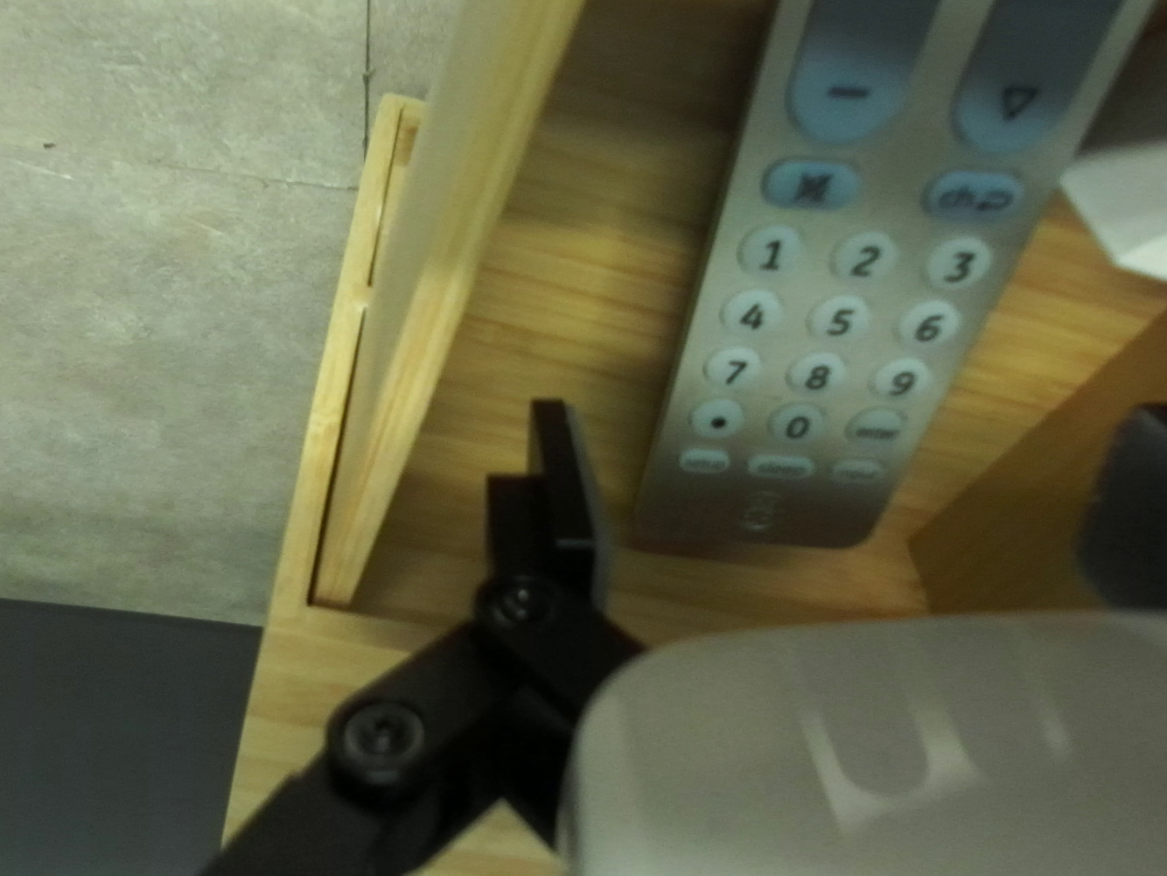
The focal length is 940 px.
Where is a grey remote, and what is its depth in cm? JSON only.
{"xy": [807, 332], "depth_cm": 15.7}
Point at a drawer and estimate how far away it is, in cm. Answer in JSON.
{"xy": [466, 265], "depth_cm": 10.7}
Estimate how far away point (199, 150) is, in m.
0.276
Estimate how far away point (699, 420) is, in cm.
17.2
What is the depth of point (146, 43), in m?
0.251
